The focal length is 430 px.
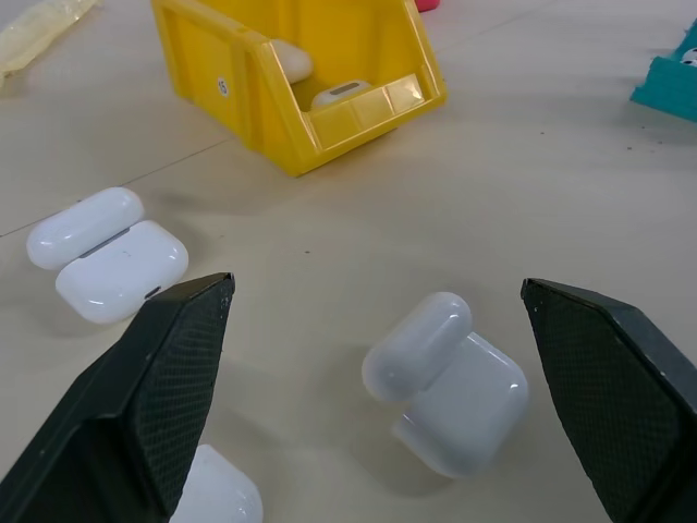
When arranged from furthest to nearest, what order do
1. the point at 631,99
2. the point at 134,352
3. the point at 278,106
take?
the point at 631,99
the point at 278,106
the point at 134,352

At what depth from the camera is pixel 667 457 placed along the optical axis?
58mm

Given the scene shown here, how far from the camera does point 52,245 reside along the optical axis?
0.583ft

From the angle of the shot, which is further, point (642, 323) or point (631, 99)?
point (631, 99)

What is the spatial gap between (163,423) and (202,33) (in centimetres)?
24.1

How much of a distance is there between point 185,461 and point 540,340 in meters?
0.076

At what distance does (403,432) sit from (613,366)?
80 millimetres

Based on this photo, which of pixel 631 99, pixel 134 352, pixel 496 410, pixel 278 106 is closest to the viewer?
pixel 134 352

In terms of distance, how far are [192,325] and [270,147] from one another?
0.603ft

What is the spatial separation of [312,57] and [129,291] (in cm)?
23.2

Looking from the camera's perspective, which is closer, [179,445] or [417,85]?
[179,445]

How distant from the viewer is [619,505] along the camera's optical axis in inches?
2.61

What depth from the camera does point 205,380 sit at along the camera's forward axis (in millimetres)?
80

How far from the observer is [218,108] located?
0.877ft

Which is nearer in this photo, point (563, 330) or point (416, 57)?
point (563, 330)

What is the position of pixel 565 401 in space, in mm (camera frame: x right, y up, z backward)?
(43, -27, -81)

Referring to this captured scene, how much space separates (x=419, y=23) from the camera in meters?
0.262

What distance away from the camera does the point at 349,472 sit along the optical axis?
0.137 meters

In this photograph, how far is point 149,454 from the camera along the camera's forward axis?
0.060 metres

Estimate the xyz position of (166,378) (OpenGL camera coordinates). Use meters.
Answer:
(-0.027, -0.018, -0.065)

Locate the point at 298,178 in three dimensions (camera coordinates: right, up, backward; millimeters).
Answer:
(-28, 51, -255)

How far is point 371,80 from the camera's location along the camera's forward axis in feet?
0.962

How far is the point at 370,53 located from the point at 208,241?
0.172m
